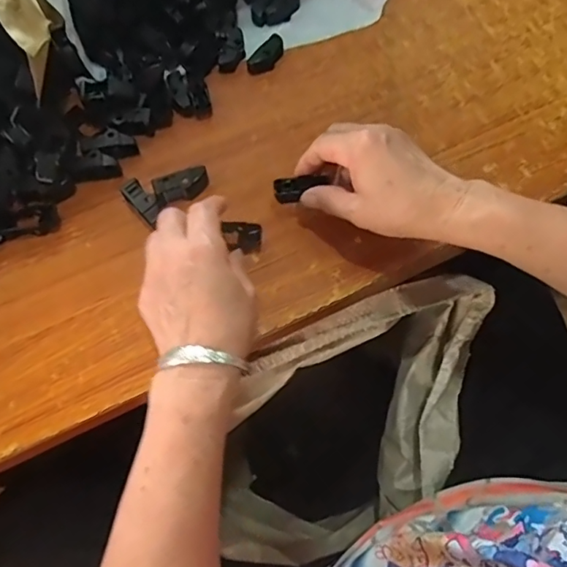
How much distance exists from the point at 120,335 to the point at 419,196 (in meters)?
0.261

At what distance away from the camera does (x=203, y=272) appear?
1.118ft

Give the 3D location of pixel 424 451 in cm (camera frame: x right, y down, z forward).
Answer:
(14.8, 17.7, 53.1)

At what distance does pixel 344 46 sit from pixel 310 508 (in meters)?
0.646

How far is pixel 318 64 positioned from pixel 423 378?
0.359 m

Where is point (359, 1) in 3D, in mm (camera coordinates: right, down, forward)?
(82, -302, 541)

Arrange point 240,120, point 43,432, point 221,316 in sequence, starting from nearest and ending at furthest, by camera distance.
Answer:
point 221,316 < point 43,432 < point 240,120

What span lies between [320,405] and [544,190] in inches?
19.67

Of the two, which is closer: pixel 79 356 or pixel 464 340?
pixel 79 356

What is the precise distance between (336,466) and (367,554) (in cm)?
41.3

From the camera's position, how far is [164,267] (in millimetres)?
353

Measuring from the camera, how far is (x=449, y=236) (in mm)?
354

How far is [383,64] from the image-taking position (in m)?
0.516

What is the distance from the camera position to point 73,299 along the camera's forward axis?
1.422 ft

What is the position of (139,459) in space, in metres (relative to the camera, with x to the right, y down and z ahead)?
(-0.090, 0.110, 0.316)

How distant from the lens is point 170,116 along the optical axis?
49.8 cm

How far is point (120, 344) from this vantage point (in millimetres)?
416

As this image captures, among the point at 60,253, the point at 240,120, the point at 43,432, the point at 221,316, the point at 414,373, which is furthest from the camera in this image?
the point at 414,373

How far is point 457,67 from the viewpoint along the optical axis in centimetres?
51.1

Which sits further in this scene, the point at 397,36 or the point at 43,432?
the point at 397,36

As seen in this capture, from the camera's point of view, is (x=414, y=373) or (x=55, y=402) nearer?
(x=55, y=402)

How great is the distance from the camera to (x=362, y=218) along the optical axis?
0.380 m

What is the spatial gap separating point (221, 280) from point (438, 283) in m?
0.268
